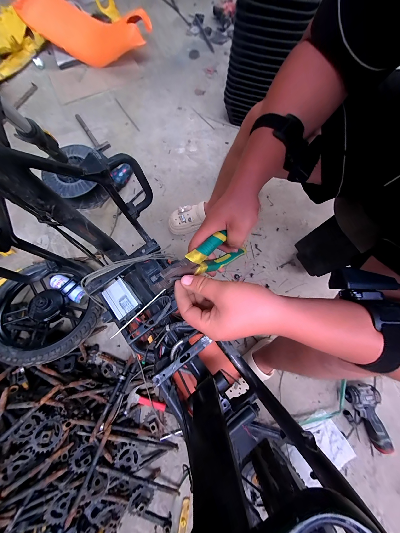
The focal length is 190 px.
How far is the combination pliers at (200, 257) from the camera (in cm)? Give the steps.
Opposite edges: (151, 288), (226, 239)
True size across the line of sight ≈ 13.3 cm
Size in pixels = √((226 − 151)² + (288 − 239)²) = 90 px
Depth = focal length × true size ÷ size in pixels = 190 × 13.3 ÷ 90 = 28.1 cm
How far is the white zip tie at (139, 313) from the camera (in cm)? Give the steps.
Opposite edges: (110, 339), (165, 289)
True size across the line of sight ≈ 19.8 cm
Size in pixels = √((165 − 110)² + (339 − 289)²) = 74 px
Depth = focal length × true size ÷ size in pixels = 190 × 19.8 ÷ 74 = 50.8 cm
